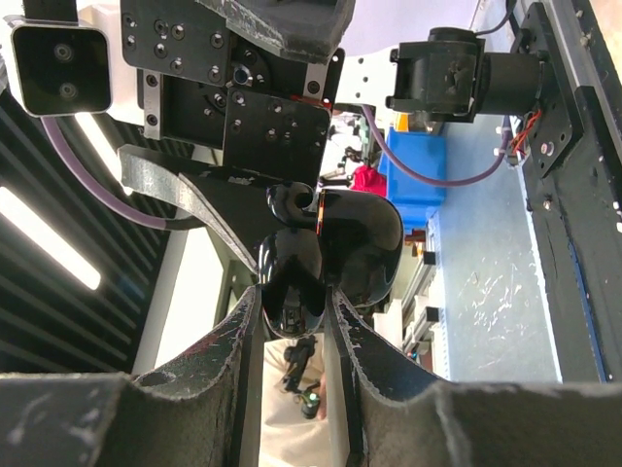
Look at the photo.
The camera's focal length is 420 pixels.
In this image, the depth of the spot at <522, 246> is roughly 463 millimeters.
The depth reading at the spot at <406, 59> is 427 millimeters.
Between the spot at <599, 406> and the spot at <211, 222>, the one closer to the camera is the spot at <599, 406>.
